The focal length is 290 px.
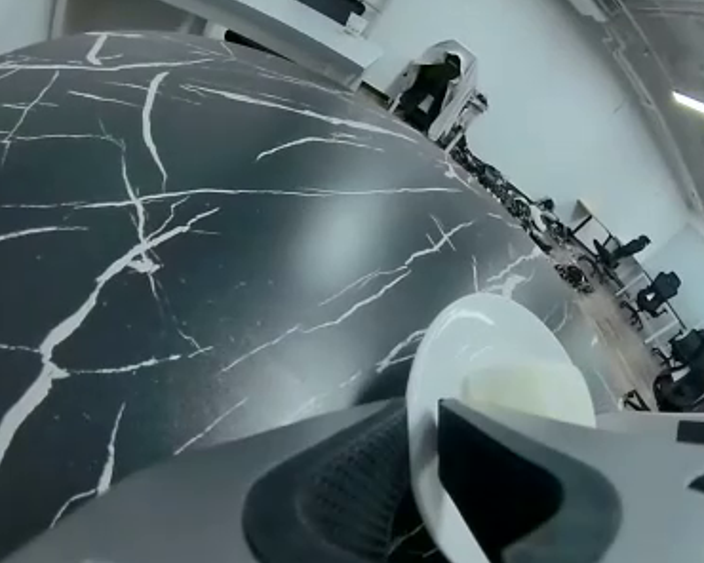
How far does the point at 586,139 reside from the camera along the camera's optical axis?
3189 mm

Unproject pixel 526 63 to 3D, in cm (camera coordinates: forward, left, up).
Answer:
(278.9, -222.9, 301.9)

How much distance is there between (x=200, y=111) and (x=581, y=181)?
545.0 centimetres

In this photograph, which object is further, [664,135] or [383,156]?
[664,135]

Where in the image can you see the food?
[528,396]

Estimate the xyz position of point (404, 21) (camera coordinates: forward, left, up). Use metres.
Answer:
(2.835, -0.490, 3.344)

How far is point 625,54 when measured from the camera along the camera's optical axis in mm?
2026

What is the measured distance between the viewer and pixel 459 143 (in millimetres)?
3384

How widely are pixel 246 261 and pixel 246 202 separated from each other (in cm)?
5.0

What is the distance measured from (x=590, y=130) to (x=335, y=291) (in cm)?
520.8

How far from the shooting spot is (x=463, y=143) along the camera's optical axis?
3435 millimetres

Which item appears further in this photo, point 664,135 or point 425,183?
point 664,135

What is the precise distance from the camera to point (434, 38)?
289.8 centimetres

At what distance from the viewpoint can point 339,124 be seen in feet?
1.142

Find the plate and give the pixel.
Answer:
(463, 337)

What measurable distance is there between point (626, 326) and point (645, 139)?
325.8 cm

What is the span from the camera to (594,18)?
191.4 centimetres

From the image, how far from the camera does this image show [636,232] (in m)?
3.963

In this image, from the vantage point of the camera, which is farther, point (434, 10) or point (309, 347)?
point (434, 10)
